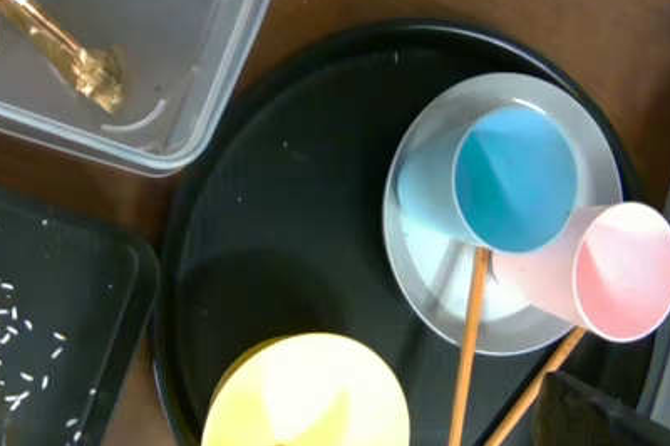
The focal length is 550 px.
How far forward, along the gripper's axis, is the shallow black tray at (277,269) from the tips of the jaws? (Unit: cm) Close to 22.1 centimeters.
How far forward, along the gripper's axis, is the gold foil wrapper from the tips of the jaws? (Unit: cm) Close to 20.6 centimeters.
How far forward, along the gripper's axis, is the yellow bowl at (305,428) from the tips of the jaws? (Unit: cm) Close to 17.7 centimeters.
Compared with the jaws, is the yellow bowl on the left or the right? Right, no doubt.
Should the gripper go up or down in the onboard camera view so it's aimed squarely at the gold foil wrapper? Up, in its own frame.
What up/down adjustment of the end effector, in its own frame, centers it on the yellow bowl? (Unit: cm) Go 20.0 centimeters down.
